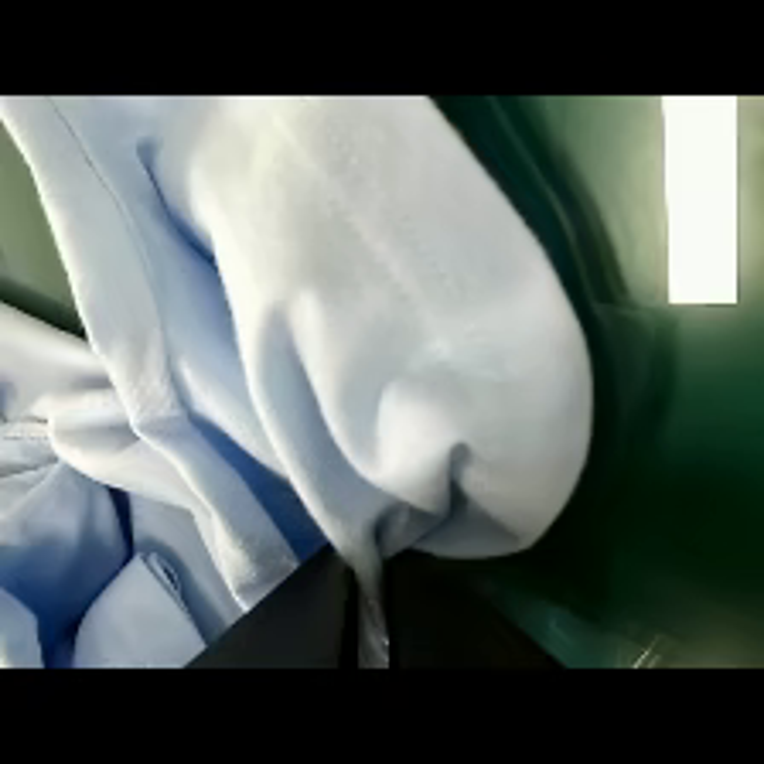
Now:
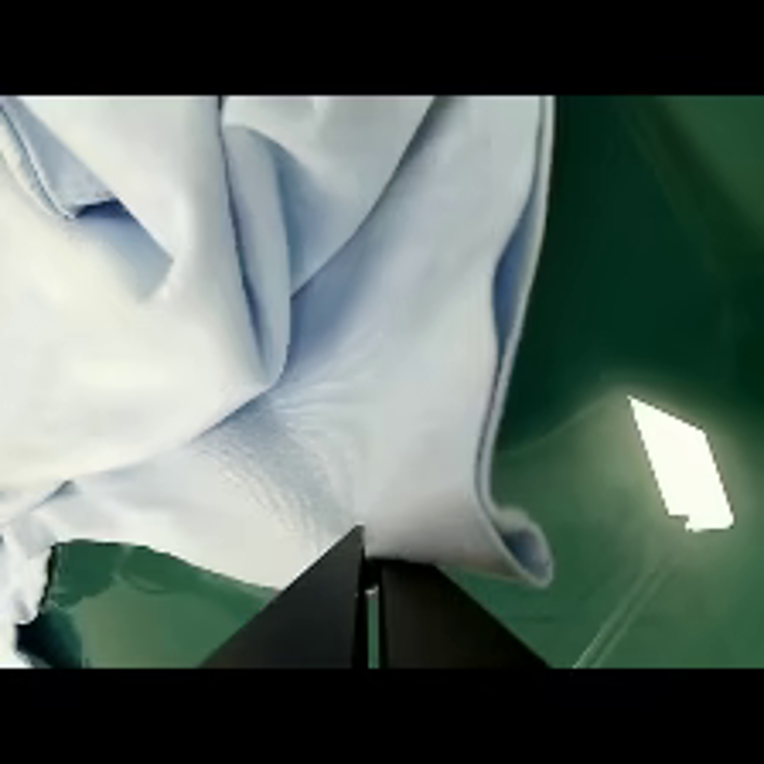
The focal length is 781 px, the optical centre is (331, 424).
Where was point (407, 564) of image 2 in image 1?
on the gripper
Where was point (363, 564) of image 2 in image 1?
on the gripper
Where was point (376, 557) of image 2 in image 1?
on the gripper
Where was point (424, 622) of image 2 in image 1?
on the gripper
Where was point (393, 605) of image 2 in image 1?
on the gripper
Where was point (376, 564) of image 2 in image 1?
on the gripper
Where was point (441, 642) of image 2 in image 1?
on the gripper
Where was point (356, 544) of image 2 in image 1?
on the gripper
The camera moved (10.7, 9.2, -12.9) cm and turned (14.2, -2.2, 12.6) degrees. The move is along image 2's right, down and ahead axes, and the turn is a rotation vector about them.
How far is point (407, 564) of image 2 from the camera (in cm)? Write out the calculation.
In image 1: it moves with the camera, so can't triangulate
Estimated depth ≈ 16.6 cm
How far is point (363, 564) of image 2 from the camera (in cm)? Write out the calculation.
In image 1: it moves with the camera, so can't triangulate
Estimated depth ≈ 17.1 cm
